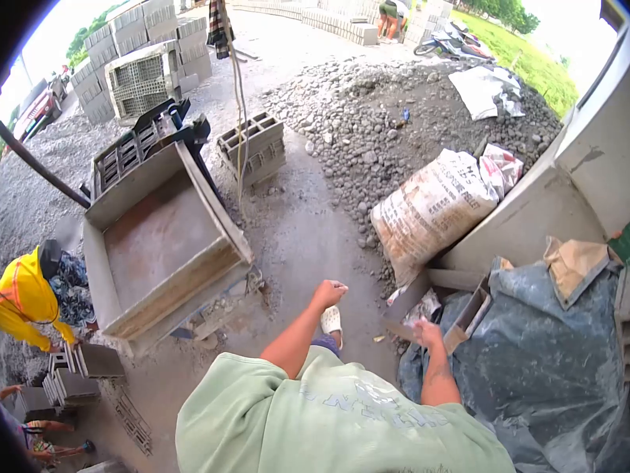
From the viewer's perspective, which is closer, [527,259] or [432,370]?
[432,370]

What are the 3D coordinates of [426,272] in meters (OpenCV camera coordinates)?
(0.684, 0.219, 1.360)

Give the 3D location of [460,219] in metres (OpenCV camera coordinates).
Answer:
(0.733, -0.097, 1.062)

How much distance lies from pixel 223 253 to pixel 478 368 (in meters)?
1.142

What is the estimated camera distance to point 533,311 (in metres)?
0.558

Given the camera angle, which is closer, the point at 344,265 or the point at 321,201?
the point at 344,265

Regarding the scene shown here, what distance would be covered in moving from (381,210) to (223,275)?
0.992 meters

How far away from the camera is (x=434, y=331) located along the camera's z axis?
1.900 ft

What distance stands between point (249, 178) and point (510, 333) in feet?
5.525

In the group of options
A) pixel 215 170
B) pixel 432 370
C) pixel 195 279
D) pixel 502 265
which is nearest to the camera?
pixel 432 370

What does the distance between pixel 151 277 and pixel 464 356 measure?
132.8 cm

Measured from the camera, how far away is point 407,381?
1157 mm

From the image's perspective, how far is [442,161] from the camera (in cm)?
114.9

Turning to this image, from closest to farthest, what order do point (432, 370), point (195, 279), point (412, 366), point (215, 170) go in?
point (432, 370) < point (195, 279) < point (412, 366) < point (215, 170)

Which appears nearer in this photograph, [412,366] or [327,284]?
[327,284]

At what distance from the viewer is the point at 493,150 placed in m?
1.161

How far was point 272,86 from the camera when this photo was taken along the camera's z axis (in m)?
2.517

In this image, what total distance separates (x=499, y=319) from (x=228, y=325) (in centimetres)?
139.8

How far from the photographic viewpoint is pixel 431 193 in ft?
3.674

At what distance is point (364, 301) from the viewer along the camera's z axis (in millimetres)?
1376

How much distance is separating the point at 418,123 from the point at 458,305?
4.223 feet

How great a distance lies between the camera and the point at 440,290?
1393 mm

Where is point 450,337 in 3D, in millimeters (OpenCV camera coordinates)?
(594, 444, 878)
